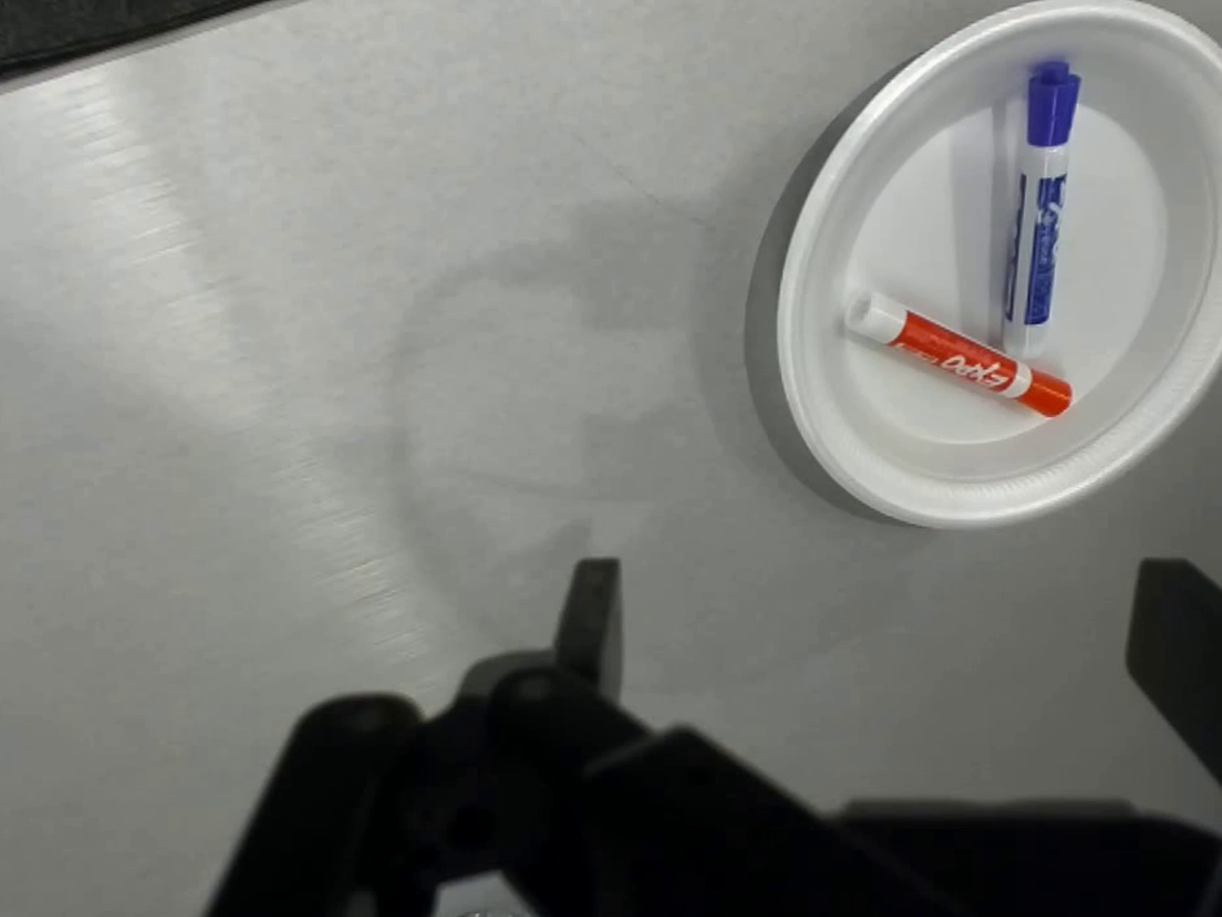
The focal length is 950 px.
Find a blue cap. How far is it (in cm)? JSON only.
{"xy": [1055, 86], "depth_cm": 35.1}
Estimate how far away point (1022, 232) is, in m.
0.39
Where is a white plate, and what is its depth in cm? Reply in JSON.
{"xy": [946, 457], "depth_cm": 44.8}
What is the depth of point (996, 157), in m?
0.39
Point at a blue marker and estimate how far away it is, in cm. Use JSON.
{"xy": [1032, 254], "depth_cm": 39.1}
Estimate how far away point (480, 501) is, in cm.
40.3
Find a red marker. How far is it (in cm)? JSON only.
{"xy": [877, 315], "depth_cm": 39.1}
